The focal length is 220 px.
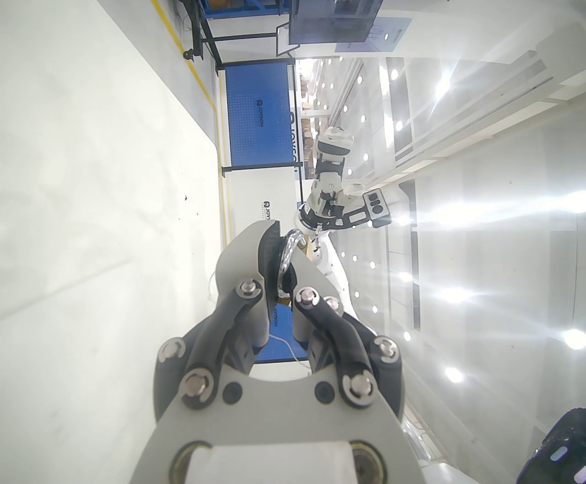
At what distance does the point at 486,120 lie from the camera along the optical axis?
2448 millimetres

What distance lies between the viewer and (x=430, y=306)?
381.8cm

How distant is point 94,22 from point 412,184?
4801mm

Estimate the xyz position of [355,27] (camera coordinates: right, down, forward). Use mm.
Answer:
(702, -2126, 2040)

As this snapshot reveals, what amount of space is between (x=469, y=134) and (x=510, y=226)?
1.25 meters

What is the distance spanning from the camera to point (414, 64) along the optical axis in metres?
3.72

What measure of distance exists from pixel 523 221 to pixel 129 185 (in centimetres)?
359.8

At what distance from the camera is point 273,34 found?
7.925 feet

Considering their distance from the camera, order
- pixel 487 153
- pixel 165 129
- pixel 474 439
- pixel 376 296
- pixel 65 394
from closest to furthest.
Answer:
pixel 65 394 → pixel 165 129 → pixel 487 153 → pixel 474 439 → pixel 376 296

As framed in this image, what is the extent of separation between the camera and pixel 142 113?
324 millimetres

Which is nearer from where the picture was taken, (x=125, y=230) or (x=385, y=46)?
(x=125, y=230)

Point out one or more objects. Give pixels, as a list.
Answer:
- silver shackle (289, 250)

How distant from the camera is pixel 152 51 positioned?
150.0cm

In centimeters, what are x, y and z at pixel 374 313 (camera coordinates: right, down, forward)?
(234.8, 187.3, 563.5)

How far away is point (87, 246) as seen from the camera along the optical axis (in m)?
0.22

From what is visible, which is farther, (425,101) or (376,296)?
(376,296)

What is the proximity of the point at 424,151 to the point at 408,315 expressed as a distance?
123.63 inches

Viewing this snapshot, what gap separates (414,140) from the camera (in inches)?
154.53
